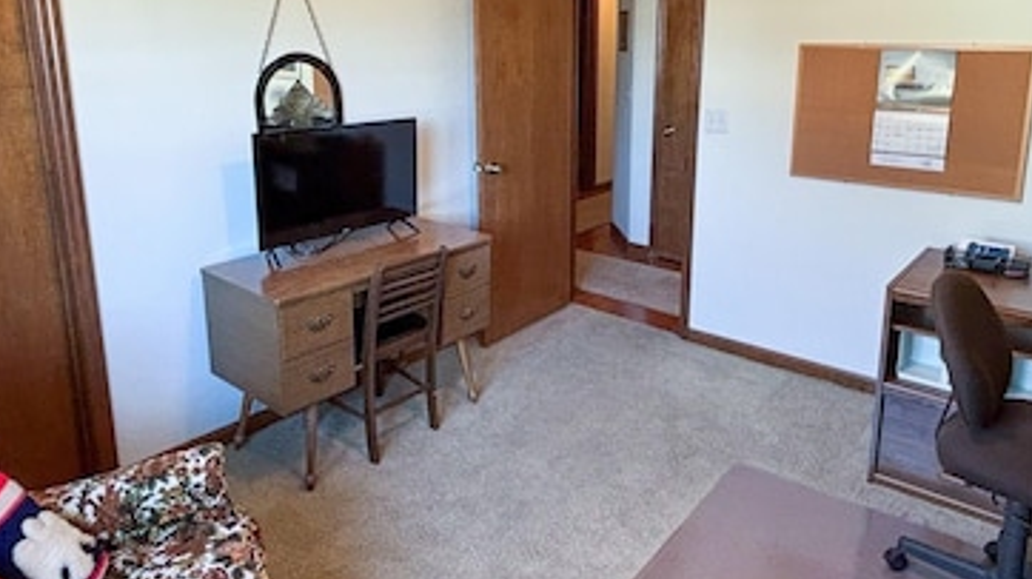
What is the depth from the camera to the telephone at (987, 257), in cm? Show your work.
Opposite edges: (944, 252), (1031, 264)
Physical span parallel to the image plane ≈ 32.2 cm
Span in pixels = √((1031 - 944)² + (264 - 252)²) = 88 px
Focal length ≈ 730 px
Distance = focal length · physical span / span in pixels = 730 · 32.2 / 88 = 267.1 cm
